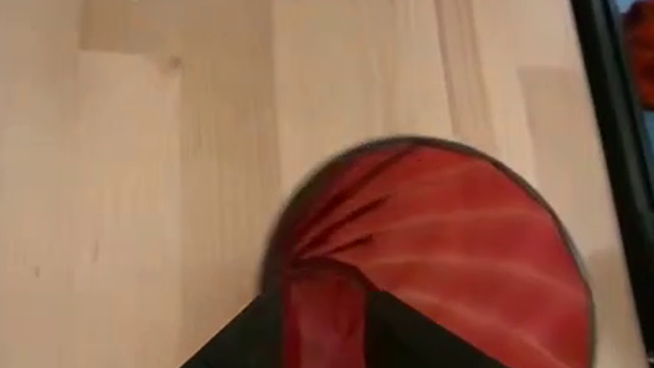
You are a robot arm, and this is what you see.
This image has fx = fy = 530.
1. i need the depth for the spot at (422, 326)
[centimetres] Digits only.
8.7
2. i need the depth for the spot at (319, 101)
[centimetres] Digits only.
26.7
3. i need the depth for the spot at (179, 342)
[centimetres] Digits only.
21.2
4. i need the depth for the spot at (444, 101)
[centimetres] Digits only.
28.9
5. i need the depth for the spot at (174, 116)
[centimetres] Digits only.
24.2
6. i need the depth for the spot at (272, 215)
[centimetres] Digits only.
24.2
